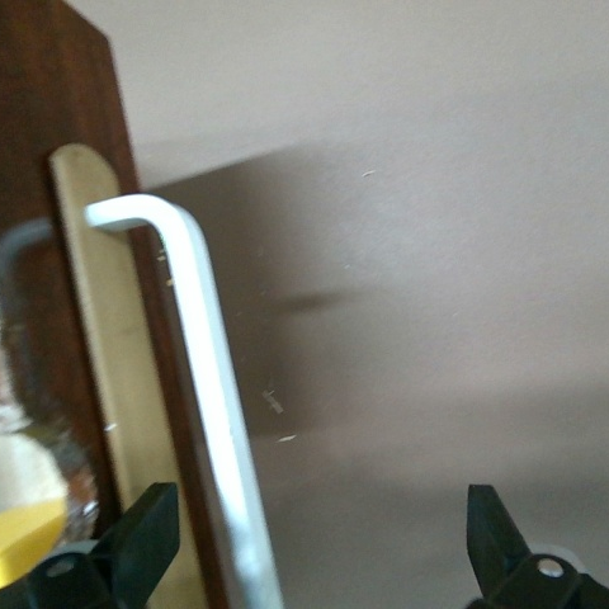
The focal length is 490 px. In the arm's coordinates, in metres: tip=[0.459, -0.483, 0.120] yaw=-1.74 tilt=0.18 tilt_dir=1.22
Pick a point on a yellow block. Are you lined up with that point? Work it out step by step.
Yellow block: pixel (0, 548)
Where the gripper would land: (377, 401)
Offset right in the picture ≈ -0.095 m
Offset up in the picture ≈ -0.009 m
Picture right, in the arm's axes = (cos(yaw), sin(yaw)) = (cos(-1.74), sin(-1.74)) = (-0.168, -0.986)
Picture up, in the arm's axes = (-sin(yaw), cos(yaw)) = (0.986, -0.168)
Move = offset right * picture right + offset up * picture up = -0.095 * (-0.168, -0.986) + (-0.009) * (0.986, -0.168) = (0.007, 0.095) m
New position = tip + move = (0.459, -0.483) + (0.007, 0.095) = (0.466, -0.388) m
Length of the move = sqrt(0.007^2 + 0.095^2) = 0.095 m
Lined up (within 0.02 m)? 0.095 >= 0.02, so no
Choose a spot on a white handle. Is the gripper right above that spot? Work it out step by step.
White handle: pixel (127, 212)
Where the gripper would land: (377, 401)
Offset right in the picture ≈ -0.058 m
Offset up in the picture ≈ 0.095 m
Picture right, in the arm's axes = (cos(yaw), sin(yaw)) = (cos(-1.74), sin(-1.74)) = (-0.168, -0.986)
Picture up, in the arm's axes = (-sin(yaw), cos(yaw)) = (0.986, -0.168)
Move = offset right * picture right + offset up * picture up = -0.058 * (-0.168, -0.986) + 0.095 * (0.986, -0.168) = (0.103, 0.041) m
New position = tip + move = (0.459, -0.483) + (0.103, 0.041) = (0.562, -0.442) m
Length of the move = sqrt(0.103^2 + 0.041^2) = 0.111 m
Lined up (within 0.02 m)? 0.111 >= 0.02, so no
